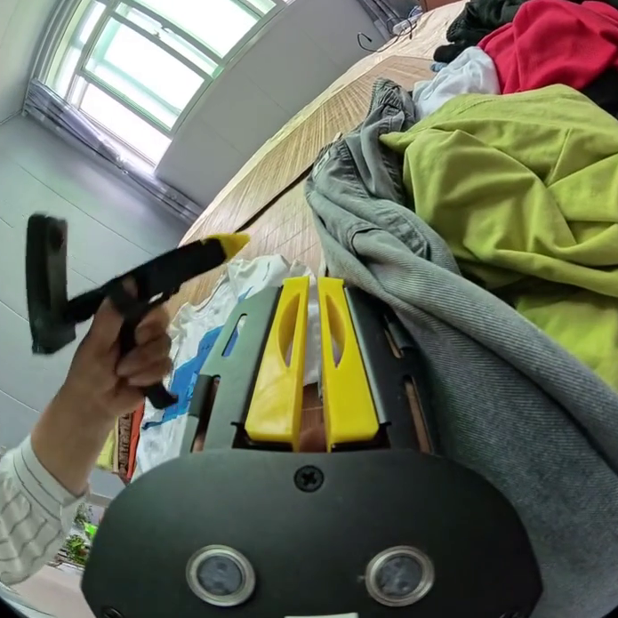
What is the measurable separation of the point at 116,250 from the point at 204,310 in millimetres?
2105

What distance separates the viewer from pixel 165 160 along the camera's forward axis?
2004 millimetres

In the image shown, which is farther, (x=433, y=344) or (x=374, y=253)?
(x=374, y=253)

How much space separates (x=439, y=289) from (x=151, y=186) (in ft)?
9.796

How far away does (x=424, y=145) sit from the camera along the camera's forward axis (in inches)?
5.84

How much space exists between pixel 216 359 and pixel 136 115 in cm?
307.5

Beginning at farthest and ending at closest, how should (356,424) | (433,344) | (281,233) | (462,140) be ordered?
(281,233), (462,140), (433,344), (356,424)

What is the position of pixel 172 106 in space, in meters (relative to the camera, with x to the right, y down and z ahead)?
(-1.368, -1.938, 1.696)

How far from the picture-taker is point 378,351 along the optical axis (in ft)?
0.266

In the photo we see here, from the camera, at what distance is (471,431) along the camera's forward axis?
0.080 metres

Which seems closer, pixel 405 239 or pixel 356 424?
pixel 356 424

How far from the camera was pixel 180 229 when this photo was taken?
2.521 m

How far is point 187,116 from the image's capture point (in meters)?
1.690

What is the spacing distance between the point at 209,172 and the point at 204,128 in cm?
45.6

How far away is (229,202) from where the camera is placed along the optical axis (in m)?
1.128

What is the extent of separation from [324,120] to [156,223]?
234.8 centimetres

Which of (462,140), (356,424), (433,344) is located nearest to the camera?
(356,424)

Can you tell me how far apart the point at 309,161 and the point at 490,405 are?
685 mm

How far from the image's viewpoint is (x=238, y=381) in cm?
7.4

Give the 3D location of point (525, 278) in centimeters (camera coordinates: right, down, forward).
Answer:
(13.5, -1.6, 11.8)

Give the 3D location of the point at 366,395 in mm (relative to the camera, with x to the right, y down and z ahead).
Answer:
(17, 26, 70)

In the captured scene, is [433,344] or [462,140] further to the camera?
[462,140]

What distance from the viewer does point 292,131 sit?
0.992 metres
